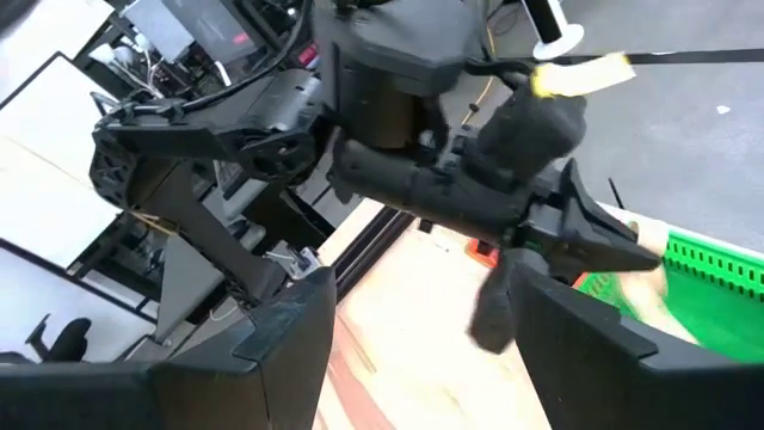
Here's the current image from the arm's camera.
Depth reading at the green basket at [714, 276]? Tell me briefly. The green basket at [714, 276] sits about 0.340 meters away.
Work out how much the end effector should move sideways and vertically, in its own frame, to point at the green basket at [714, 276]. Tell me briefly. Shift 0.275 meters to the right and 0.113 meters down.
